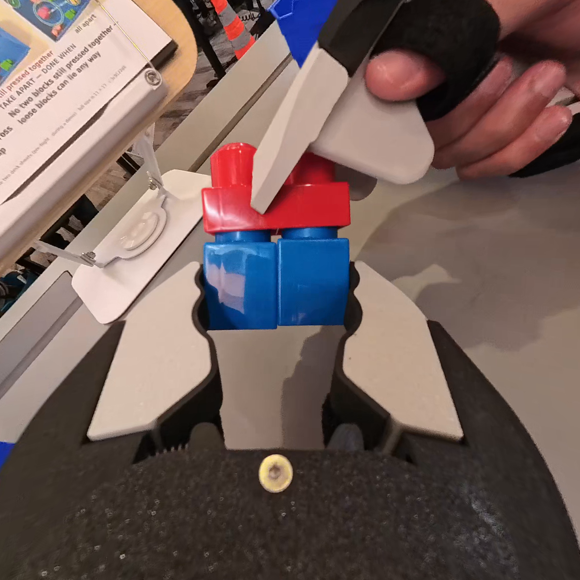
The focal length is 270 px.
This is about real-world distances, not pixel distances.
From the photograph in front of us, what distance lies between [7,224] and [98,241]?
25.4 centimetres

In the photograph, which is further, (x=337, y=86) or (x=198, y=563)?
(x=337, y=86)

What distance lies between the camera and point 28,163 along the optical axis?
19.7cm

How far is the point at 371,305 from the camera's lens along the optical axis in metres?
0.10

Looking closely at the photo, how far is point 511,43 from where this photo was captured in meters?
0.12

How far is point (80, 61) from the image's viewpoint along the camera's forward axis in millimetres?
206

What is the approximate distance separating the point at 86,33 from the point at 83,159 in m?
0.10

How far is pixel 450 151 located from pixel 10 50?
0.31 meters

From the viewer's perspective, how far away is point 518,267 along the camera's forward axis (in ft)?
0.55

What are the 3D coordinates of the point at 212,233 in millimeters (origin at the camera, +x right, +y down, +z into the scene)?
(-35, -26, 121)

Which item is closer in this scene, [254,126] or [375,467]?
[375,467]

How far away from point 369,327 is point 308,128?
0.07 metres

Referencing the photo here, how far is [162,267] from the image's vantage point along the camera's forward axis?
313 millimetres

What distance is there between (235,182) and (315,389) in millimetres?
134

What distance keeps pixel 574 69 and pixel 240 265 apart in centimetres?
16.5

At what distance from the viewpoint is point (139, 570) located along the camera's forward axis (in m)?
0.04

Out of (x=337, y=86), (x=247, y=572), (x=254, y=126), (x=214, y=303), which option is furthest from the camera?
(x=254, y=126)

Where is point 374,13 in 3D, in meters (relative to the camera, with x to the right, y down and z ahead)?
(0.026, -0.085, 0.083)

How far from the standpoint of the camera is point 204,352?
0.254 feet

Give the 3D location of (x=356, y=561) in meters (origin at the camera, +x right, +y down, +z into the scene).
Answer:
(0.009, 0.039, 0.041)

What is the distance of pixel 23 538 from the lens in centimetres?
4.4

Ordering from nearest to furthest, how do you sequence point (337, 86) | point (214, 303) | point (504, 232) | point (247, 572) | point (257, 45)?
point (247, 572)
point (337, 86)
point (214, 303)
point (504, 232)
point (257, 45)

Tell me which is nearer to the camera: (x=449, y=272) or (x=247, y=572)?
(x=247, y=572)
